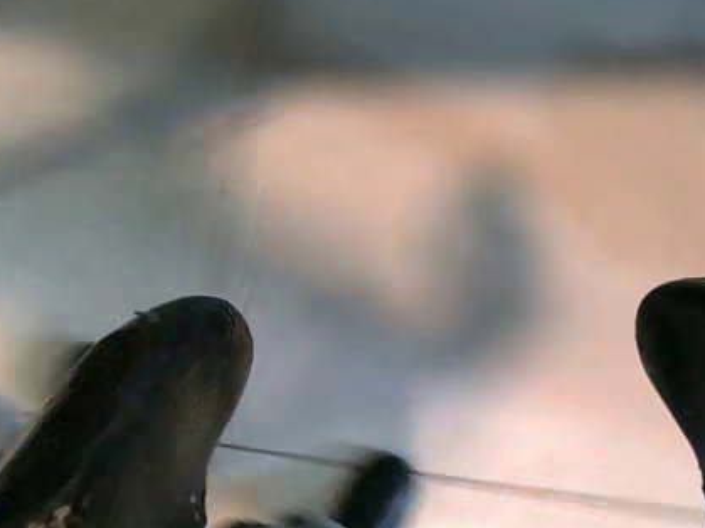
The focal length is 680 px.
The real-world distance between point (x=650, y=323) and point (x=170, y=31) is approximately 88.5 centimetres.
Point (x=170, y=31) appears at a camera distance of 87.7 centimetres.
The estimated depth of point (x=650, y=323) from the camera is 9.6 centimetres.
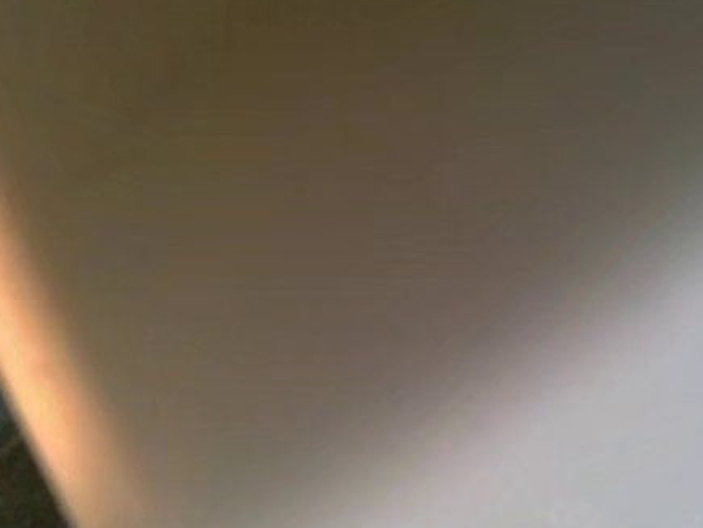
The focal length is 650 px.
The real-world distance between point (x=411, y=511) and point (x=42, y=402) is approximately 7.0 centimetres.
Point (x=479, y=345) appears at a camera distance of 11.7 centimetres.
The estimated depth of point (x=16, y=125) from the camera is 13.1 centimetres.
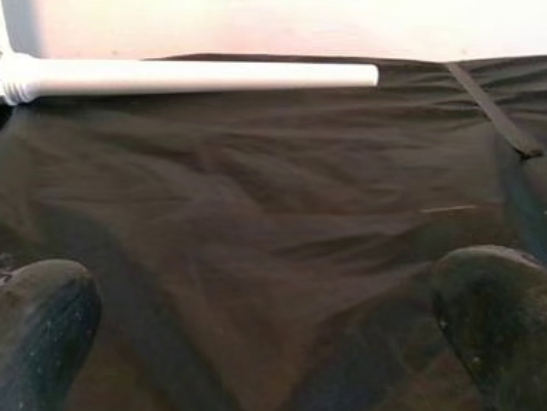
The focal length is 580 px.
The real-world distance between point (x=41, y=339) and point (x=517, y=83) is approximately 53.0 centimetres.
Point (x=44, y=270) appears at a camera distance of 8.3 centimetres.
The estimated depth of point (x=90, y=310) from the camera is 9.2 centimetres.
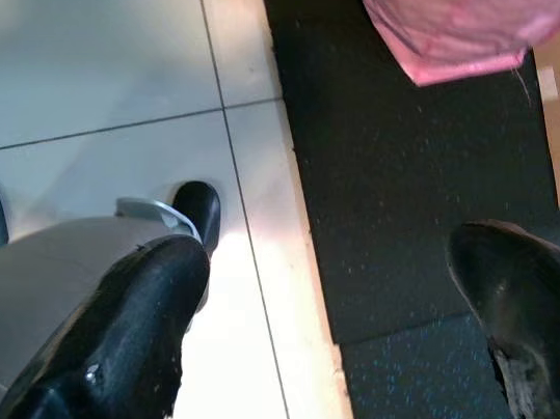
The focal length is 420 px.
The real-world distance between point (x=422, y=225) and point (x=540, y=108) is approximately 24.9 centimetres.
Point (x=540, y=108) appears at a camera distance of 59.9 centimetres.
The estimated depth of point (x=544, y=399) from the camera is 6.7 centimetres.
